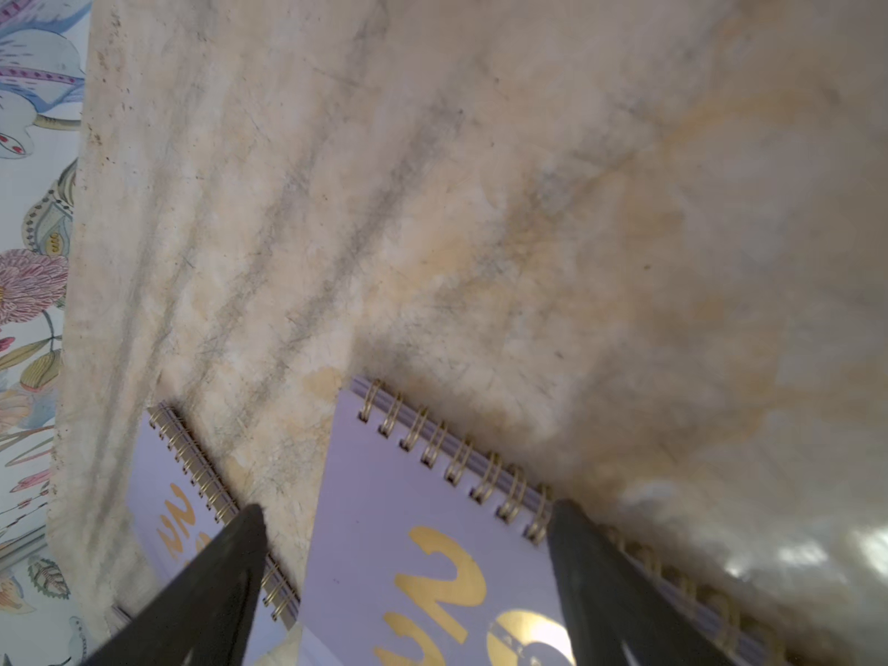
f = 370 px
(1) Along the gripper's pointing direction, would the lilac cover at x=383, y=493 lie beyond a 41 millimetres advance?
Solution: no
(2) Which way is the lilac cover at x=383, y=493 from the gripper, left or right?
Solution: Confirmed: left.
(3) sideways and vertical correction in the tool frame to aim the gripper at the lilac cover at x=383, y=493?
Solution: It's 10 millimetres to the left and 21 millimetres down in the gripper's frame.
